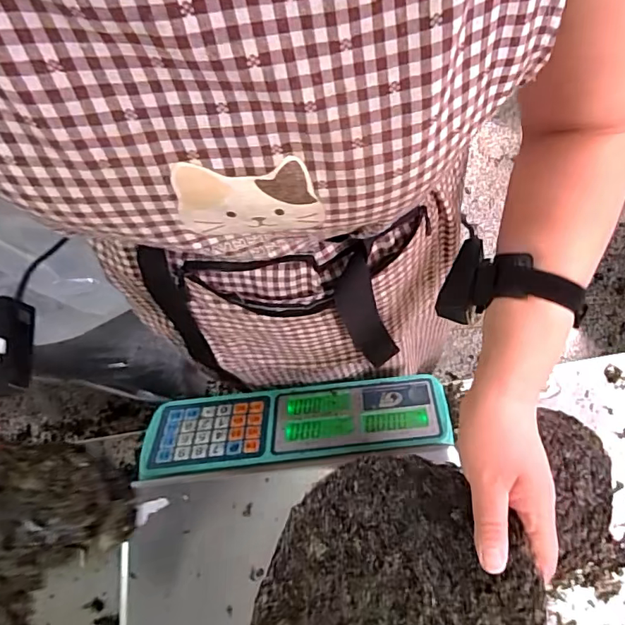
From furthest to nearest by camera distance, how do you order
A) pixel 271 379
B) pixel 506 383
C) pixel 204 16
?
1. pixel 271 379
2. pixel 506 383
3. pixel 204 16

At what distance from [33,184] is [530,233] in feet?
1.00

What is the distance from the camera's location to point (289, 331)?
0.43m

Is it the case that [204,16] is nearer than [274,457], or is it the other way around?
[204,16]

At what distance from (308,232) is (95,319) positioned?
1.07 metres

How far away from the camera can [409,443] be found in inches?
20.10

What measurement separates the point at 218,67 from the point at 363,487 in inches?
12.46

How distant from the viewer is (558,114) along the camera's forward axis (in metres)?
0.33

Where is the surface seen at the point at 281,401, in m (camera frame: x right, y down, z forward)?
(-0.028, 0.101, 0.576)

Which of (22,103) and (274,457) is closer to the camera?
(22,103)

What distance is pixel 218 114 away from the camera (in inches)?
8.02

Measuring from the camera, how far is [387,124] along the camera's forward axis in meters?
0.20

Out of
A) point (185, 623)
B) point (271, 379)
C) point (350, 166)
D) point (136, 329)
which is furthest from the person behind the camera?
point (136, 329)

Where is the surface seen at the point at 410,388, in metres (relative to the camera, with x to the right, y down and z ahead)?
(0.118, 0.087, 0.559)

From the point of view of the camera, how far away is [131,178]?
0.22 metres

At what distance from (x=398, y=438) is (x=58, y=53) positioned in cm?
44.1

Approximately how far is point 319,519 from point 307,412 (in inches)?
7.01

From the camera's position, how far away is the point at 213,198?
23.3 cm

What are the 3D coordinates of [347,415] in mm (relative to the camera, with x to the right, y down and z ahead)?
(44, 113, 549)

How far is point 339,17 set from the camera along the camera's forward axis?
0.18m

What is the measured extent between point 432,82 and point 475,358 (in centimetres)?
116.7

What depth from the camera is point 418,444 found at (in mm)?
507

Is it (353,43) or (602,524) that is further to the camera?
(602,524)
